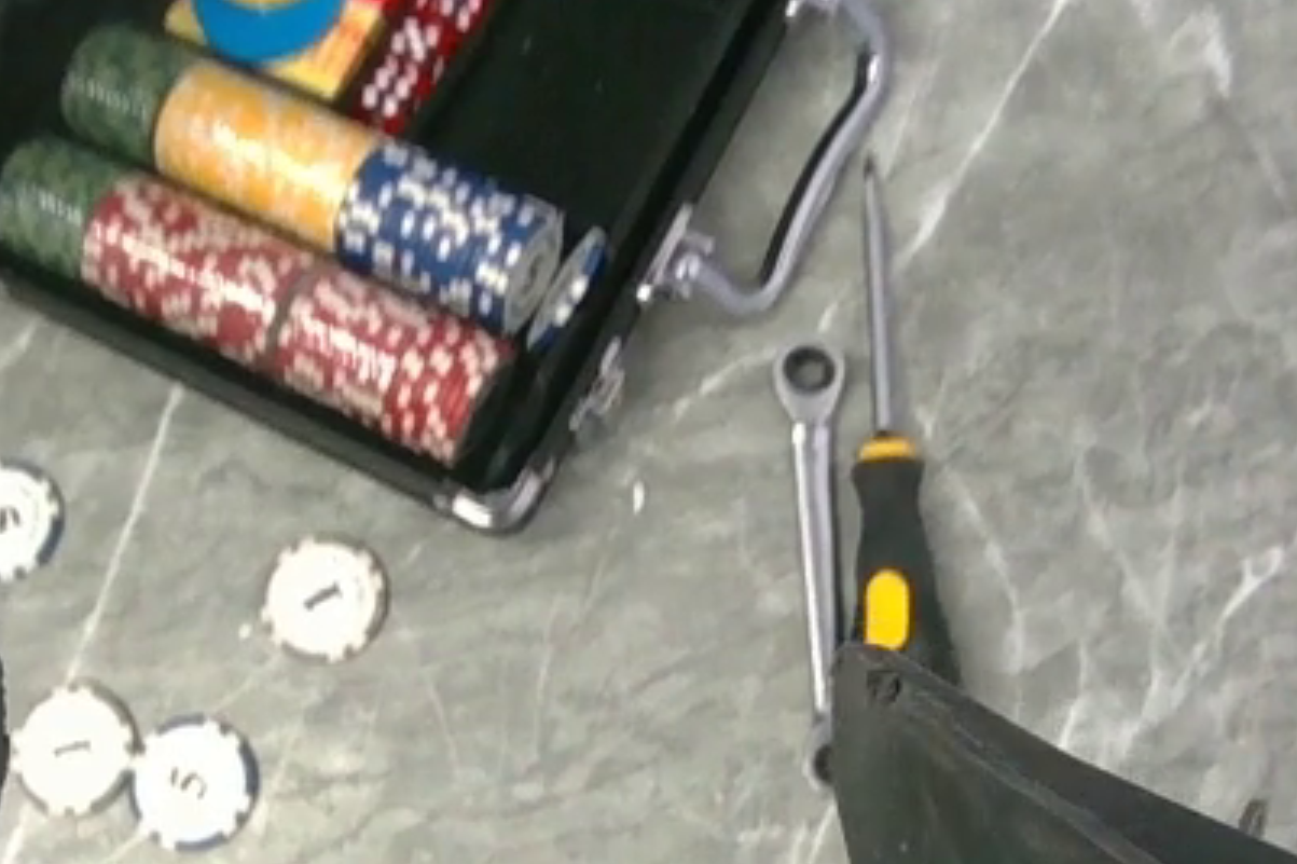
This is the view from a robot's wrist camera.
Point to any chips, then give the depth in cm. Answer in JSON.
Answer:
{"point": [192, 781], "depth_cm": 43}
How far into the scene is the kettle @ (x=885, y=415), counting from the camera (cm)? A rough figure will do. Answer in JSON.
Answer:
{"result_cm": null}
